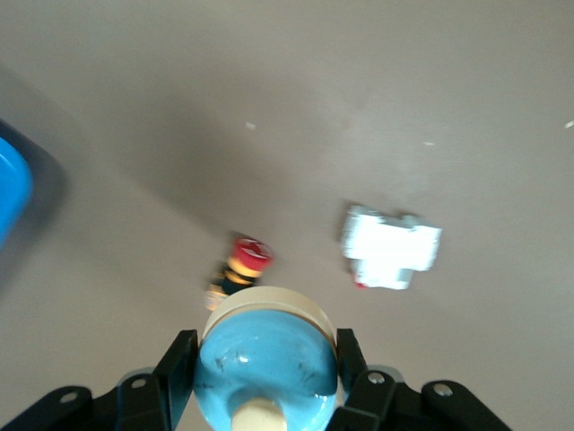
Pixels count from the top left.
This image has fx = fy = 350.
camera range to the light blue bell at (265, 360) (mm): 122
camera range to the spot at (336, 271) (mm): 361
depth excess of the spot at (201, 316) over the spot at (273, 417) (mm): 263
